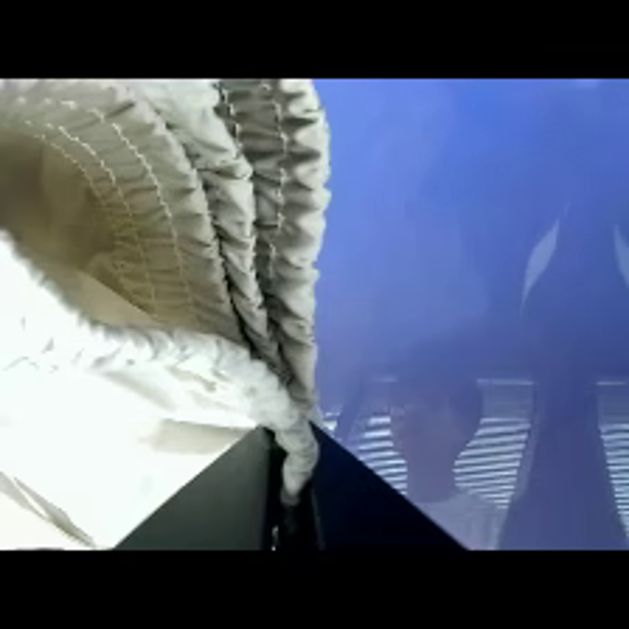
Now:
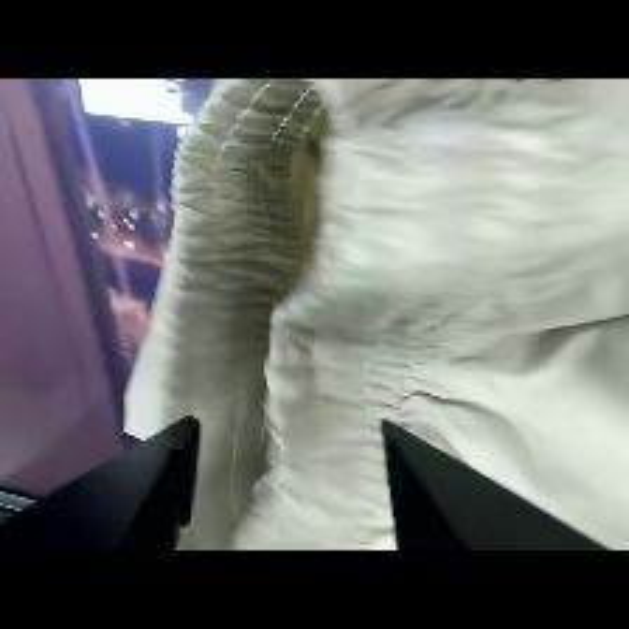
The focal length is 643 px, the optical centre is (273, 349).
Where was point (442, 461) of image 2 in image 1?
on the gripper
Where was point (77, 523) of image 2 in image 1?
on the gripper
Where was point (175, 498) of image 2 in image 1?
on the gripper
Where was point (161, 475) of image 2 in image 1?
on the gripper
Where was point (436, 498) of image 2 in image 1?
on the gripper
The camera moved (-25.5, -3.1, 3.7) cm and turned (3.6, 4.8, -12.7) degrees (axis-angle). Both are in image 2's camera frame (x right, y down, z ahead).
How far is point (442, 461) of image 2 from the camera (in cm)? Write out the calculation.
Match in image 1: it moves with the camera, so can't triangulate
Depth by eye ~ 13.6 cm
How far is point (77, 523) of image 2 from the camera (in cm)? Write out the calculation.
Match in image 1: it moves with the camera, so can't triangulate
Depth by eye ~ 10.3 cm
